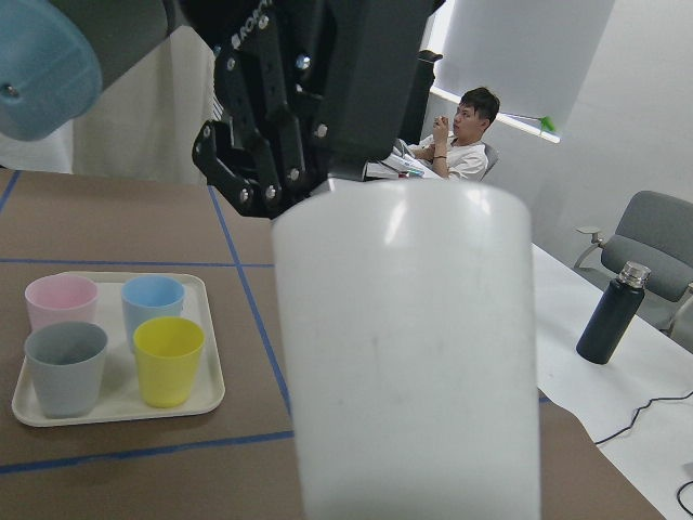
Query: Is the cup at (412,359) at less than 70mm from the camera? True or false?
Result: false
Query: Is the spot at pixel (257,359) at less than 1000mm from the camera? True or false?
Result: true
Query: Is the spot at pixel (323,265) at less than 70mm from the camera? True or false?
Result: false
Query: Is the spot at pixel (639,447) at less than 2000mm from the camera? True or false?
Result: true
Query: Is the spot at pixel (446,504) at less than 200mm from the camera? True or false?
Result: true
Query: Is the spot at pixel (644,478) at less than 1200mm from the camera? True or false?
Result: true
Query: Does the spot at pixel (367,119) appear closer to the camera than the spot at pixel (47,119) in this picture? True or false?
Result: true
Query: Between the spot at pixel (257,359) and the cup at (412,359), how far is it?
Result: I'd say 596mm.
